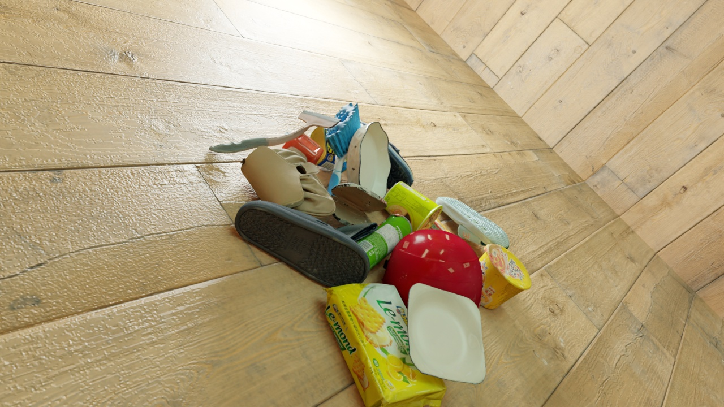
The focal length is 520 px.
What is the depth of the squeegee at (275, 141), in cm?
109.1
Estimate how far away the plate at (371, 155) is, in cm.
125.0
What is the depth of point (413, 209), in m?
1.232
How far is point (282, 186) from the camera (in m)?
0.996
